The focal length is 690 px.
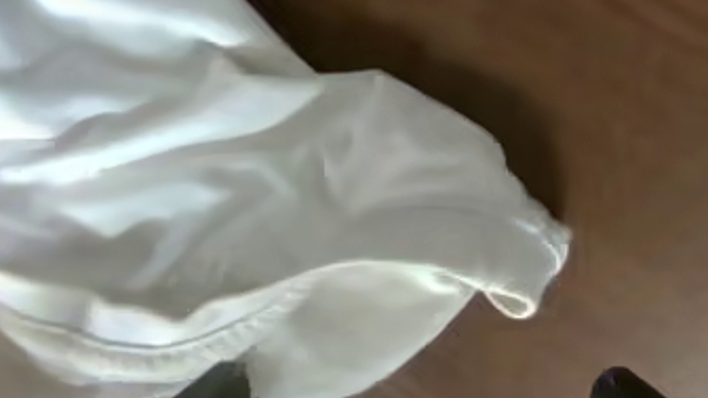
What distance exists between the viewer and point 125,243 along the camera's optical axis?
7.88 inches

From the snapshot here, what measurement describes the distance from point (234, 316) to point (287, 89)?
63 mm

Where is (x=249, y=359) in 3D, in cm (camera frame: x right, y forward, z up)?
(-2.8, 19.3, -4.3)

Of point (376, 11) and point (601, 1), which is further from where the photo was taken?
point (376, 11)

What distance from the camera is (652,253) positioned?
191 millimetres

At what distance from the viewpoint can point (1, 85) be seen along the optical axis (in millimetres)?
208

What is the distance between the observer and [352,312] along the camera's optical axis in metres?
0.191

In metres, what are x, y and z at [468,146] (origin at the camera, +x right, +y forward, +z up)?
(0.032, 0.185, 0.015)

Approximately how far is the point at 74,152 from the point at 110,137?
0.011 metres

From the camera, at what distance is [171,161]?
0.198 meters

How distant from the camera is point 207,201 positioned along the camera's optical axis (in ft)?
0.643

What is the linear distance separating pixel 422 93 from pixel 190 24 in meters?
0.072

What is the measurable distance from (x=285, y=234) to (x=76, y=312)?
0.200 ft

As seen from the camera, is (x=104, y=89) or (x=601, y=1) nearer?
(x=601, y=1)

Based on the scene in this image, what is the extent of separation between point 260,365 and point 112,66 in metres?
0.096

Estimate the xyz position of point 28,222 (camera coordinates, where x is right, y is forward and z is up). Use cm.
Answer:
(-9.2, 20.4, -0.6)

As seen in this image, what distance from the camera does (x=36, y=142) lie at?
0.206 m

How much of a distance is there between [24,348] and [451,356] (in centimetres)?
12.6

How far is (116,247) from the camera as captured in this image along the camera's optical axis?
0.657ft

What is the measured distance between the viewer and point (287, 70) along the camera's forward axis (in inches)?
7.76

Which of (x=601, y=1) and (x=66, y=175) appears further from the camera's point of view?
(x=66, y=175)
